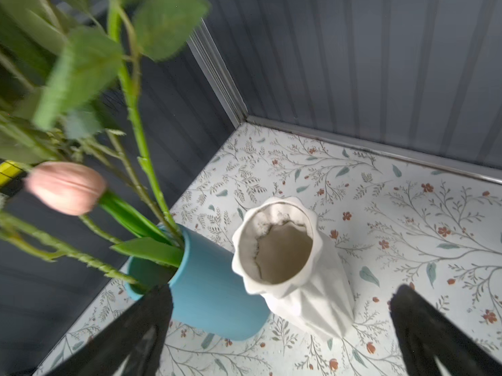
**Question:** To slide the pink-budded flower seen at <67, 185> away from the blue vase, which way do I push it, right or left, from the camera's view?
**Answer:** left

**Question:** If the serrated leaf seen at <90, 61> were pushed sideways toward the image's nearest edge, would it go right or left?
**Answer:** left

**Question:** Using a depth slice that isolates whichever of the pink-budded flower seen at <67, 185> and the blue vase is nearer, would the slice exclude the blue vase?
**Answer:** yes

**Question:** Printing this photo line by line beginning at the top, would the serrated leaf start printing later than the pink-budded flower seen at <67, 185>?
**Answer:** no

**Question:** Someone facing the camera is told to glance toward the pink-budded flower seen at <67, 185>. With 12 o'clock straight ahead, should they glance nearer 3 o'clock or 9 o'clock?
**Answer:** 3 o'clock

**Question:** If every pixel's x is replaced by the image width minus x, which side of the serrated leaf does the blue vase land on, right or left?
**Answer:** left

